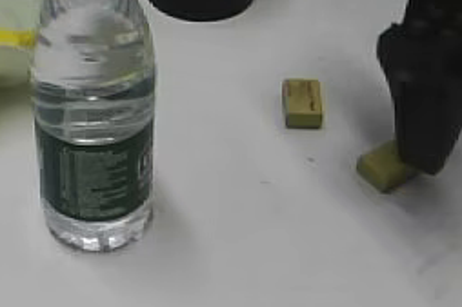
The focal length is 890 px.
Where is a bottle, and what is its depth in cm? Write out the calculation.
Pixel: (91, 51)
Edges: (33, 79), (153, 79)
Apparent size = 153 - 33 = 120 px
Real size ≈ 5.2 cm
Distance = focal length × real size / apparent size = 890 × 5.2 / 120 = 38.6 cm
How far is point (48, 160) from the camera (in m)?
0.42
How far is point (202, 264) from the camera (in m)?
0.45
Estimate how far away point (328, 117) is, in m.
0.53
